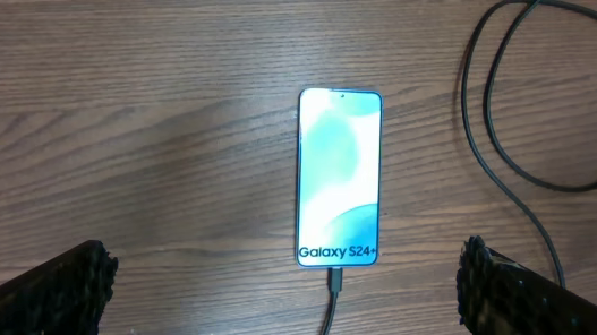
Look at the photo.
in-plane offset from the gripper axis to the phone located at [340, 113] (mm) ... 45 to the right and 58 down
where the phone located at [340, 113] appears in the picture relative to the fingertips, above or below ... above
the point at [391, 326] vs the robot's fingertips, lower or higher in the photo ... lower
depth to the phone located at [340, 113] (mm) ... 329
